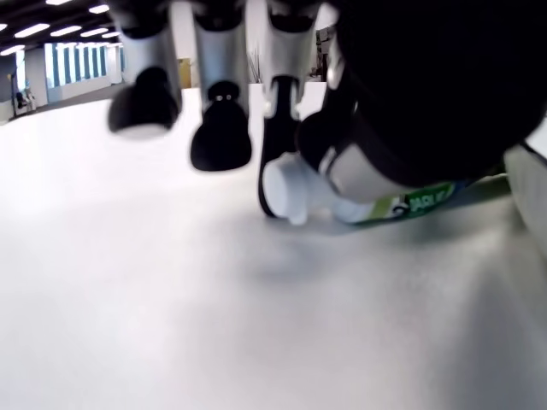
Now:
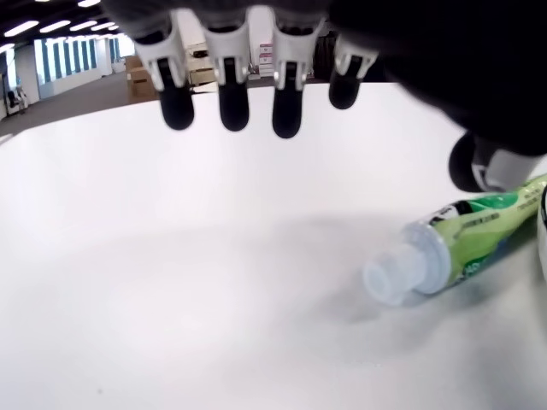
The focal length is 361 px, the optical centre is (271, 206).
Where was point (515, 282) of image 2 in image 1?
[487, 226]
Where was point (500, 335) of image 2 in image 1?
[460, 278]
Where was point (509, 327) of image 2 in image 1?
[475, 271]
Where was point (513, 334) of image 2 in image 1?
[480, 280]
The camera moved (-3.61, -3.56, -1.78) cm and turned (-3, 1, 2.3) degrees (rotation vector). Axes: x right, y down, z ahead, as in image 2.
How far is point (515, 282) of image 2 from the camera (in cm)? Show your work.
Match in image 1: (487, 226)
Lens distortion: too large to triangulate
Depth by eye ≈ 12.5 cm
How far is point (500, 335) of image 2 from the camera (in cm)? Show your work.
Match in image 1: (460, 278)
Lens distortion: too large to triangulate
Depth by eye ≈ 10.3 cm
